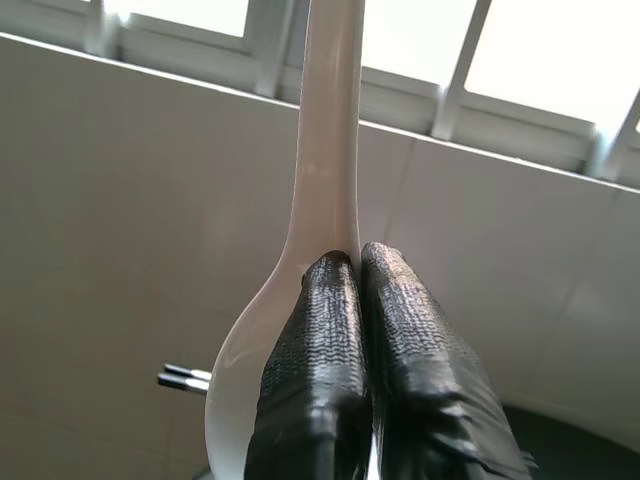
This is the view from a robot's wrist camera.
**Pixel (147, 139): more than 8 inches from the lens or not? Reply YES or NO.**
YES

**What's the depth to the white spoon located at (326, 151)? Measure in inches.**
4.1 inches

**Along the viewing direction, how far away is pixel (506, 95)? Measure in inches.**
18.1 inches

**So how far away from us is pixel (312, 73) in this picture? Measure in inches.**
4.0 inches

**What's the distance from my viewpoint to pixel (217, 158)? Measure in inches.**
15.9 inches

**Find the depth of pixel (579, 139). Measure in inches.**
18.1 inches

